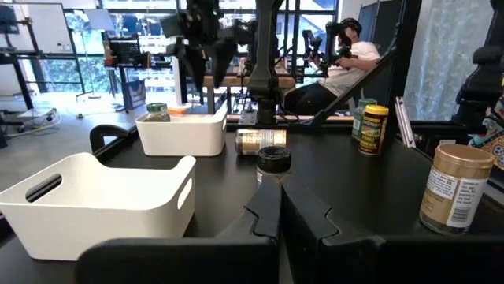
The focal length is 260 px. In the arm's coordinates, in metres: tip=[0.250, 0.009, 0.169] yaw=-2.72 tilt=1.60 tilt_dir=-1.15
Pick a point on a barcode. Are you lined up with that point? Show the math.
Barcode: at (461, 212)
Spot straight below the gripper: below the picture
Error right in the picture ≈ 0.257 m
Error up in the picture ≈ 0.185 m
Picture right, in the arm's axes = (cos(yaw), sin(yaw)) = (cos(-2.72), sin(-2.72)) = (-0.912, -0.409)
Picture up, in the arm's axes = (-sin(yaw), cos(yaw)) = (0.409, -0.912)
Move = error right × picture right + error up × picture up = 0.257 × (-0.912, -0.409) + 0.185 × (0.409, -0.912) = (-0.159, -0.274) m
New position = tip + move = (0.250, 0.009) + (-0.159, -0.274) = (0.091, -0.265) m
Length of the move = √((-0.159)² + (-0.274)²) = 0.317 m
Lined up (within 0.02 m)? 0.317 ≥ 0.02, so no
